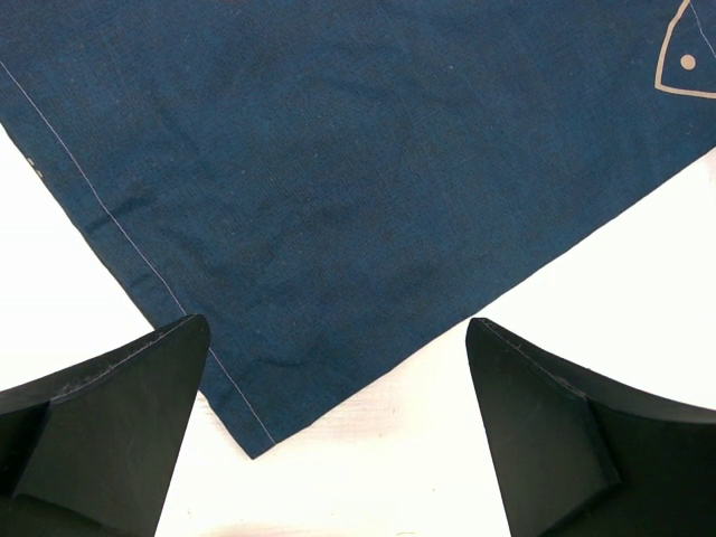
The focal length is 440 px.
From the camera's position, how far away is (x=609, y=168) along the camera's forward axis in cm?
31.3

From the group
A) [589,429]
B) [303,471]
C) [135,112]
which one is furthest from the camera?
[303,471]

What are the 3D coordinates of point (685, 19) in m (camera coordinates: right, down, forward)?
(0.241, -0.186, 0.315)

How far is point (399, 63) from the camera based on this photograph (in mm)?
280

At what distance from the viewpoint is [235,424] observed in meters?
0.275

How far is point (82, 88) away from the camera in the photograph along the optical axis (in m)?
0.250

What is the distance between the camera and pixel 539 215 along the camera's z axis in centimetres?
30.5

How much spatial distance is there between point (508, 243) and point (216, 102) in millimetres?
211

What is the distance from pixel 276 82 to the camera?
0.268 metres

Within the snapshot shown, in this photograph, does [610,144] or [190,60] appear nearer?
[190,60]

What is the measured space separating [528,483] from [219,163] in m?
0.236

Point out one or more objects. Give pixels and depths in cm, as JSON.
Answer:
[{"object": "placemat", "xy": [335, 168], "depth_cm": 27.8}]

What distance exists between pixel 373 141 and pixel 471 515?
272 mm

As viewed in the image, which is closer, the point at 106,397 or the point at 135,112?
the point at 106,397

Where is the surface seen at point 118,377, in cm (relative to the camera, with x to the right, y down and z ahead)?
(-5.1, 2.2, 9.3)

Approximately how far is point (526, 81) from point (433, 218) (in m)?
0.116

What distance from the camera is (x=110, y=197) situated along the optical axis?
0.840ft

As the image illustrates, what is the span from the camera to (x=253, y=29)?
0.866 feet
